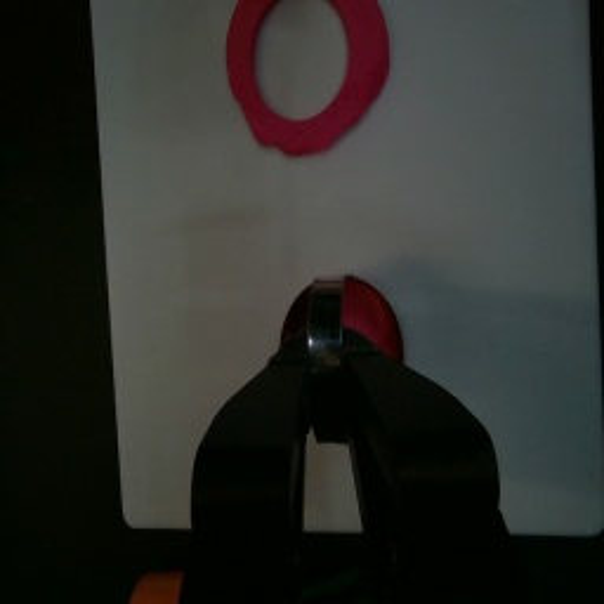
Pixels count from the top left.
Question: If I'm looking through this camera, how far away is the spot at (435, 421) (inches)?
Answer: 3.1 in

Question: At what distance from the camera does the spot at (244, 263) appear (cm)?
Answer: 21.5 cm

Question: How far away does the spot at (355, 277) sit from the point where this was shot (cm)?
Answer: 20.2 cm

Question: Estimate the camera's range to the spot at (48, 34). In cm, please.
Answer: 22.9 cm

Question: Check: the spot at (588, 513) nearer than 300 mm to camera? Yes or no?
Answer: Yes

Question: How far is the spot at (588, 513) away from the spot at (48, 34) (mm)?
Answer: 374 mm

